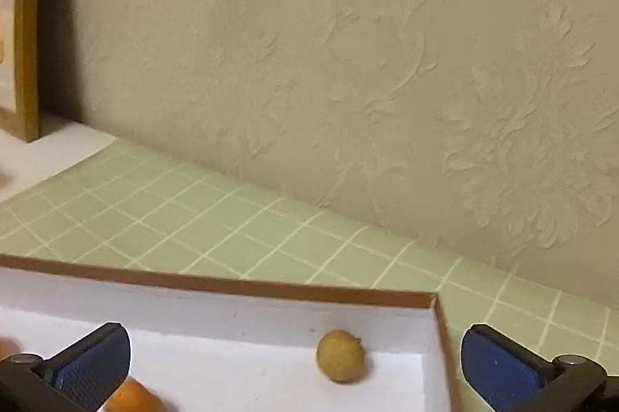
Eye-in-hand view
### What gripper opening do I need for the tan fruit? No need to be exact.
Approx. 1 inch.

